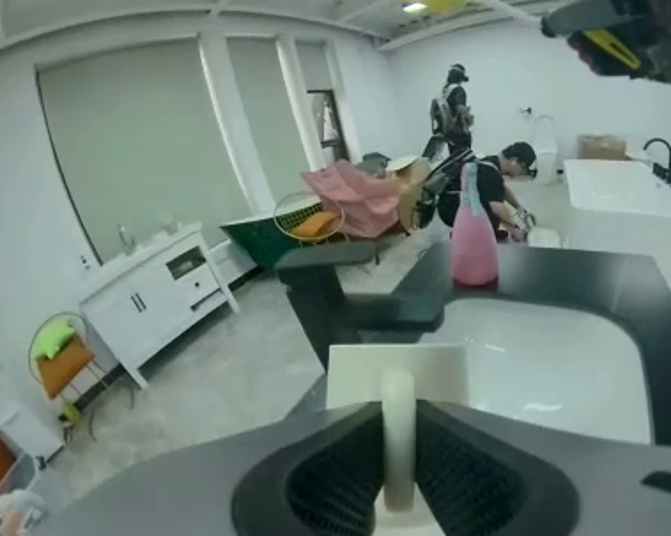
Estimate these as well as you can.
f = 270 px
[request] Can you estimate how far the surface at 422,140 is from the surface at 606,393? Reply in plain English.
[reply] The estimated distance from the surface at 422,140 to the surface at 606,393 is 5.12 m.
[request] 5 m — is the surface at 271,73 closer than that to the camera?
[reply] yes
[request] distance from camera to the surface at 420,64? Reply in plain English.
[reply] The camera depth at the surface at 420,64 is 3.79 m.
[request] Is it the case that the surface at 347,259 lies farther from the camera than the surface at 422,140?
[reply] no
[request] Okay, the surface at 624,237 versus the surface at 606,393: which one's closer to the camera? Reply in plain English.
[reply] Looking at the surface at 624,237 and the surface at 606,393, what sits nearer the lens is the surface at 606,393.
[request] Compute the depth of the surface at 232,312 in camera coordinates. Reply in plain English.
[reply] The depth of the surface at 232,312 is 2.33 m.
